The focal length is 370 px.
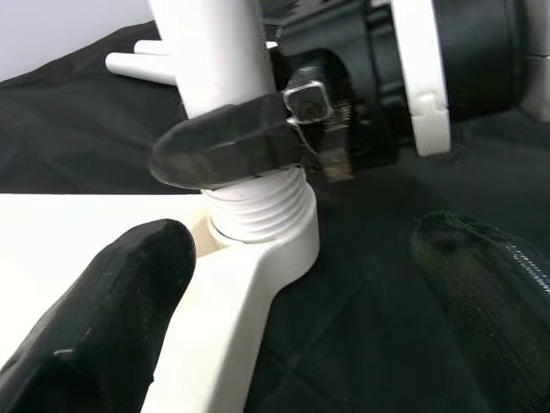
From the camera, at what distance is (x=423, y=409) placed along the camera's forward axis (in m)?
0.162

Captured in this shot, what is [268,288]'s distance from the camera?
7.81 inches

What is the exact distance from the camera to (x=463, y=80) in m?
0.106

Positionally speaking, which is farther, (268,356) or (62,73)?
(62,73)

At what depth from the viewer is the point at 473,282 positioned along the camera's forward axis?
73 millimetres

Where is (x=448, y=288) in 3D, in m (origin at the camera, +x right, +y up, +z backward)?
(0.039, -0.018, -0.083)

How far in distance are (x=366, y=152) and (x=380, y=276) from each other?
108mm

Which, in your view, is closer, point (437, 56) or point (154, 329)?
point (154, 329)

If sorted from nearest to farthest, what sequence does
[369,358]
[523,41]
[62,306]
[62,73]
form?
[62,306], [523,41], [369,358], [62,73]

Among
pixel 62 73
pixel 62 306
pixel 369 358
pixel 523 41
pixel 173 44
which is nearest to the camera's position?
pixel 62 306

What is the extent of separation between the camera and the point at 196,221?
8.12 inches

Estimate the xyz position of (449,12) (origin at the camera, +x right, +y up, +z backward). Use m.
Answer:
(0.047, 0.053, -0.101)

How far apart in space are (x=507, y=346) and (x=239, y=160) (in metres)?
0.096

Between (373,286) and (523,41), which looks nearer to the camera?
(523,41)

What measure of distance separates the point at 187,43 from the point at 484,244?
4.54 inches

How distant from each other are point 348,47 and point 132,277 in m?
0.088

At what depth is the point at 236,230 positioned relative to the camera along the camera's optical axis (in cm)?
18.4

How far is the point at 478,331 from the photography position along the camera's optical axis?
74mm

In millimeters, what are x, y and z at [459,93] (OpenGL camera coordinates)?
(54, 33, -108)

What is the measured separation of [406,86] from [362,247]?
137mm

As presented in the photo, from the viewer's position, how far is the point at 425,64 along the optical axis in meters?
0.105

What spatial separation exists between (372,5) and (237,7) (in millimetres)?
47

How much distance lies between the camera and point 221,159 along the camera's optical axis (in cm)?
13.5
